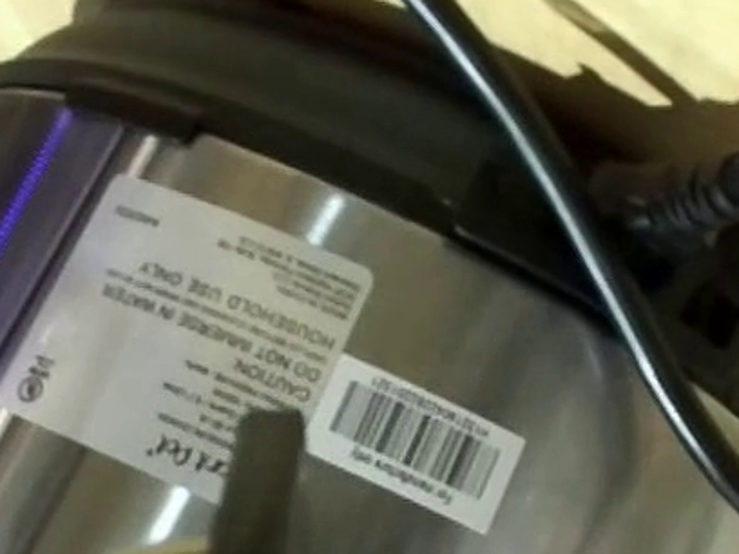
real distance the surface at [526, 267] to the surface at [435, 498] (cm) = 4.8
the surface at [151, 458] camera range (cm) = 24.9
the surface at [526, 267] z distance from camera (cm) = 25.6
